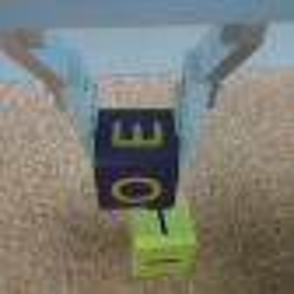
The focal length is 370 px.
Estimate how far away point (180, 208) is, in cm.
21.6
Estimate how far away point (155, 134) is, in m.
0.17
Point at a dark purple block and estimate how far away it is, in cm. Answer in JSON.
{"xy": [127, 173], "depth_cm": 17.0}
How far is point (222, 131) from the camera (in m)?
0.32
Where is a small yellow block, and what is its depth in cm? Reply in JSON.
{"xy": [166, 246], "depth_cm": 20.0}
